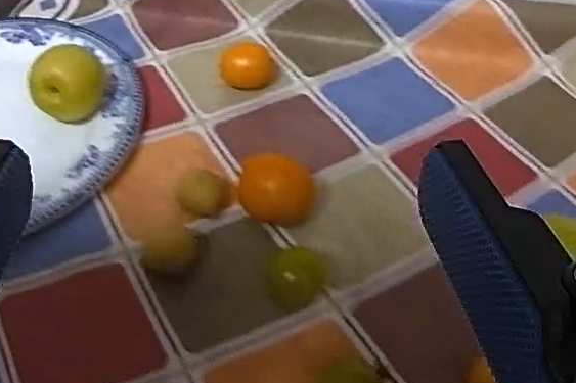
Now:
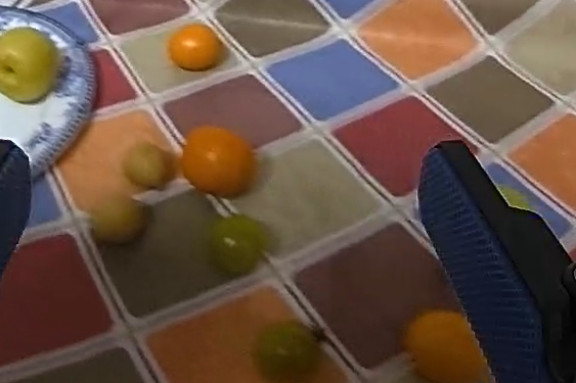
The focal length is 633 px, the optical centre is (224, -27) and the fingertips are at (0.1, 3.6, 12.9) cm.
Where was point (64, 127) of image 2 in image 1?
[113, 150]
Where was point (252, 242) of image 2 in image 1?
[311, 275]
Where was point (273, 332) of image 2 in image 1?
[334, 368]
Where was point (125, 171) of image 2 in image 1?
[177, 197]
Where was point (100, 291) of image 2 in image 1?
[153, 324]
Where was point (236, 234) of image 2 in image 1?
[296, 267]
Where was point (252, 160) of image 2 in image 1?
[310, 188]
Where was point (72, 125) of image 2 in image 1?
[120, 148]
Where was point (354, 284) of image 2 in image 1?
[415, 317]
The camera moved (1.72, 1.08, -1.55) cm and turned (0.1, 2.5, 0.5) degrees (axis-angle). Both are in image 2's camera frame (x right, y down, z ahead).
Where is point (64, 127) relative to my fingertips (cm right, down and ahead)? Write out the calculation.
In image 1: (113, 150)
Lens distortion: small
With the camera's turn undone = (113, 150) rotated by (-0.1, -2.5, -0.5) degrees = (86, 154)
Parallax in y = 154 - 127 = 27 px
Pixels from centre = 154 - (-27) = 181 px
Depth = (focal length * move down - pixels from centre * move ahead) / parallax = (633 * 1.08 - 181 * (-1.55)) / 27 = (683.64 - (-280.55)) / 27 = 964.19 / 27 = 35.7 cm
Right of the camera ≈ -9.4 cm
Down from the camera ≈ 9.1 cm
From the fingertips = (right, down, depth) - fingertips = (-9.4, 9.1, 35.7) - (0.1, 3.6, 12.9) = (-9.5, 5.5, 22.8) cm
Between the fingers? no
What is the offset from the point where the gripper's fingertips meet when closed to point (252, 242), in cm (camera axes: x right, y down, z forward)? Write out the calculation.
In image 1: (311, 275)
Lens distortion: too large to triangulate
Estimated depth ≈ 28.0 cm
Right of the camera ≈ 1.3 cm
Down from the camera ≈ 12.8 cm
From the fingertips = (right, down, depth) - fingertips = (1.3, 12.8, 28.0) - (0.1, 3.6, 12.9) = (1.2, 9.2, 15.1) cm
Between the fingers? no
